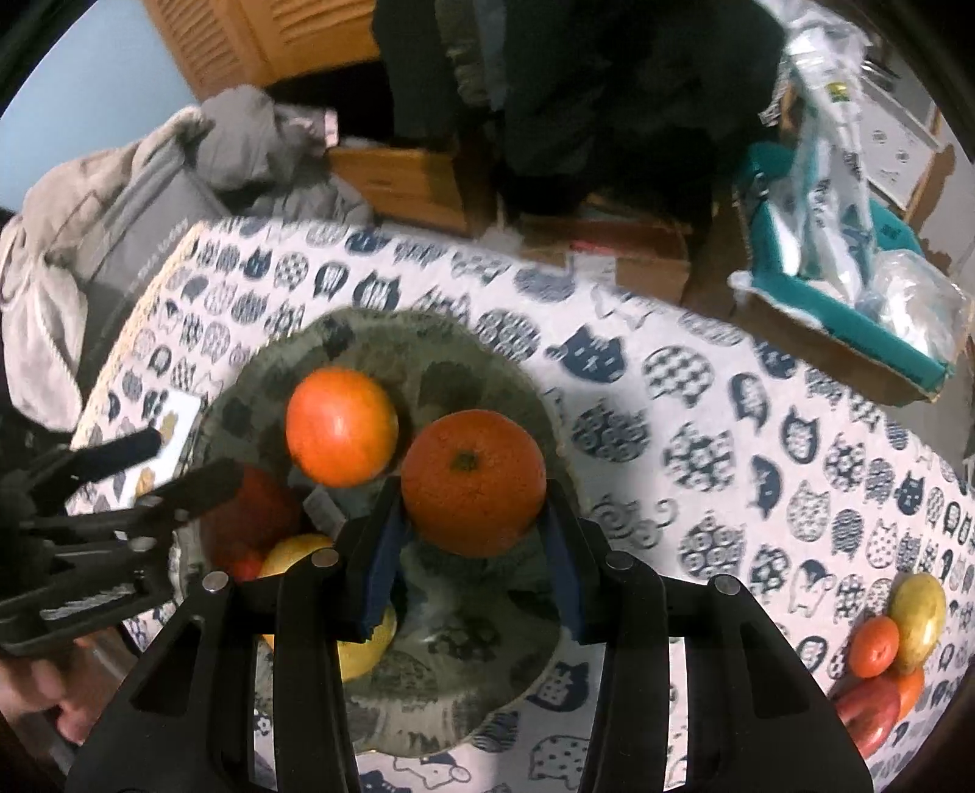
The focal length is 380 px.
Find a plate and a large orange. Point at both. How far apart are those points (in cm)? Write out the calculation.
Plate: at (479, 626), depth ≈ 17.1 cm
Large orange: at (472, 469), depth ≈ 9.6 cm
Offset in the image plane ≈ 10.2 cm
Depth offset = 17.1 − 9.6 = 7.5 cm
Distance = √(offset in the image plane² + depth offset²) = √(10.2² + 7.5²) = 12.7 cm
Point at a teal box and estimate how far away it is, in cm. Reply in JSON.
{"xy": [769, 279], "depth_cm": 25.7}
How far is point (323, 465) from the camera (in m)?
0.189
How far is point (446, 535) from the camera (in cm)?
9.6
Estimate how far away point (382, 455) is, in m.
0.199
